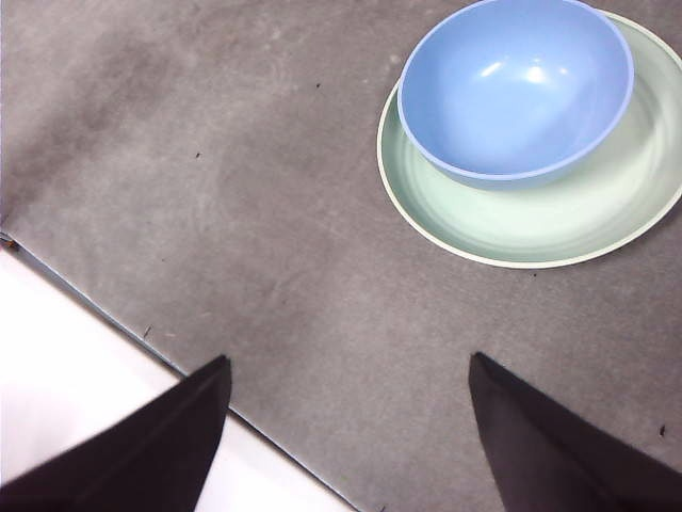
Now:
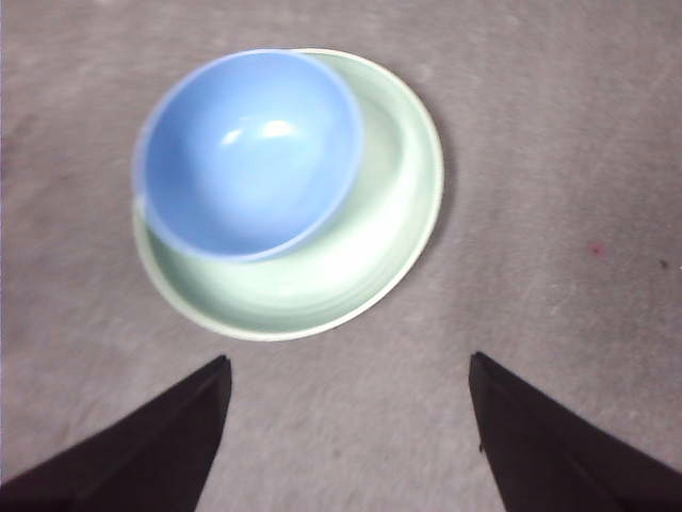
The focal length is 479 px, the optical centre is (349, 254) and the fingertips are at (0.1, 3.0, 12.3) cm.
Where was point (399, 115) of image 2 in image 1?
[661, 90]
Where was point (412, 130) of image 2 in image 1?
[672, 108]
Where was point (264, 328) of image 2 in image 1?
[466, 249]
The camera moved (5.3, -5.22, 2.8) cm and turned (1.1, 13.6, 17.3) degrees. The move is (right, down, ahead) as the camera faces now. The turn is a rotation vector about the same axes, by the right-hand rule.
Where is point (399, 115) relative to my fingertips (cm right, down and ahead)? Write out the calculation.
In image 1: (661, 90)
Lens distortion: small
Corrected for the turn = (661, 90) rotated by (-1.1, -13.6, -17.3) degrees = (466, 56)
Shift in x = 466 - 399 = 67 px
Pixels from centre = 466 - 349 = 117 px
Depth = (focal length × move right - pixels from centre × move ahead) / shift = (479 × 5.3 - 117 × 2.8) / 67 = (2538.7 - 327.6) / 67 = 2211.1 / 67 = 33.0 cm
Right of the camera = (x - centre x) × depth / focal length = (399 - 349) × 33.0 / 479 = 3.4 cm
Down from the camera = (y - centre y) × depth / focal length = (115 - 254) × 33.0 / 479 = -9.6 cm
From the fingertips = (right, down, depth) - fingertips = (3.4, -9.6, 33.0) - (0.1, 3.0, 12.3) = (3.3, -12.6, 20.7) cm
Would closing now pinch that exact spot? no
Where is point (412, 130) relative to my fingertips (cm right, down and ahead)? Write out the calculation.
In image 1: (672, 108)
Lens distortion: small
Corrected for the turn = (672, 108) rotated by (-1.1, -13.6, -17.3) degrees = (479, 69)
Shift in x = 479 - 412 = 67 px
Pixels from centre = 479 - 349 = 130 px
Depth = (focal length × move right - pixels from centre × move ahead) / shift = (479 × 5.3 - 130 × 2.8) / 67 = (2538.7 - 364) / 67 = 2174.7 / 67 = 32.5 cm
Right of the camera = (x - centre x) × depth / focal length = (412 - 349) × 32.5 / 479 = 4.3 cm
Down from the camera = (y - centre y) × depth / focal length = (130 - 254) × 32.5 / 479 = -8.4 cm
From the fingertips = (right, down, depth) - fingertips = (4.3, -8.4, 32.5) - (0.1, 3.0, 12.3) = (4.2, -11.4, 20.2) cm
Would closing now pinch that exact spot? no
